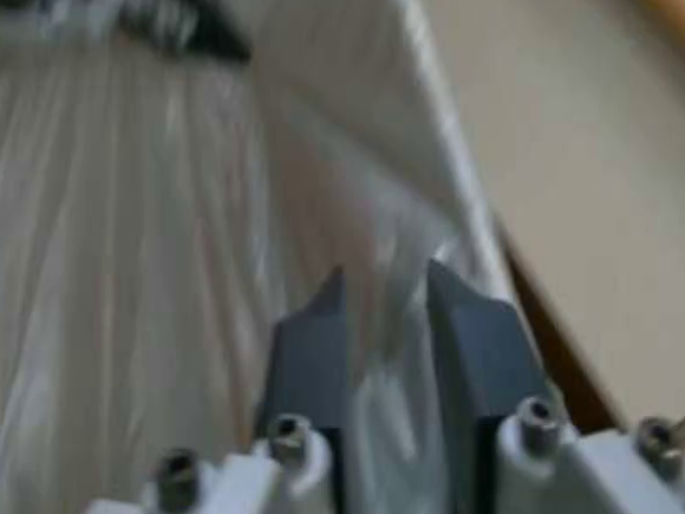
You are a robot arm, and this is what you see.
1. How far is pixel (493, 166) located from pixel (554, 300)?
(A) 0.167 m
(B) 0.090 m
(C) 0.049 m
B
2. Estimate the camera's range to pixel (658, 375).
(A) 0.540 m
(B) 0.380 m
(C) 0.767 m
B
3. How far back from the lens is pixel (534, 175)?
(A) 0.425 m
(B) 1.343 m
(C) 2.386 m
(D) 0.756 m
A
